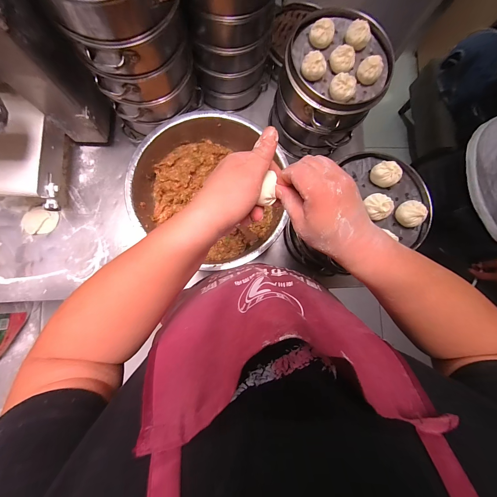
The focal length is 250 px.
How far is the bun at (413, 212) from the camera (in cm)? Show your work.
Edges: (394, 213), (428, 213)
Real size ≈ 5.5 cm
Size in the image = 428 − 394 = 34 px
Distance = focal length × real size ÷ size in the image = 250 × 5.5 ÷ 34 = 40.4 cm
